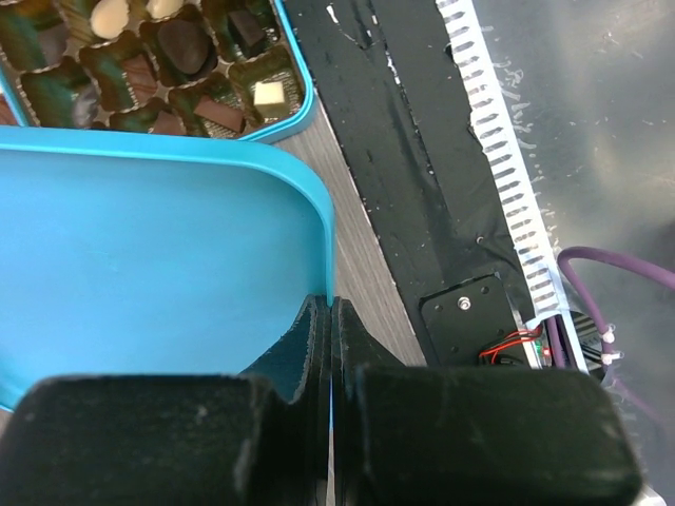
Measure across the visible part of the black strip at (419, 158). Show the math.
Physical size ≈ 9.5 cm
Edges: (356, 183), (472, 138)
Size in pixels = √((472 − 356)² + (183 − 138)²) = 124 px
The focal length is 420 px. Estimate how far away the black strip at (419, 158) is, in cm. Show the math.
Depth = focal length × physical size ÷ size in pixels = 420 × 9.5 ÷ 124 = 32.2 cm
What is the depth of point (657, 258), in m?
0.335
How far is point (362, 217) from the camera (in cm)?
33.1
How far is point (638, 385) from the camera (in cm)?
36.0
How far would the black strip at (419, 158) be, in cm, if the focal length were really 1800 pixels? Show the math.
Depth = focal length × physical size ÷ size in pixels = 1800 × 9.5 ÷ 124 = 137.9 cm
